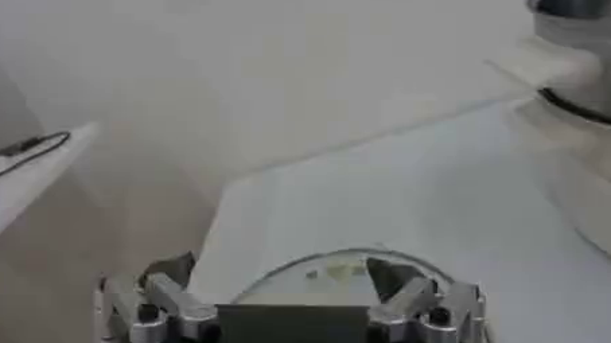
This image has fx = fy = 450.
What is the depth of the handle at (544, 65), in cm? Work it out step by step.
Actual span ≈ 7.2 cm
Endpoints: (499, 52), (590, 79)
Apparent span = √((590 − 499)² + (79 − 52)²) = 95 px
Depth = focal length × actual span / apparent span = 450 × 7.2 / 95 = 34.1 cm
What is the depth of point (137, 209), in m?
0.909
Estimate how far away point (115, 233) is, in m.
0.946
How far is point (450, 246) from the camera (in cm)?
47.7
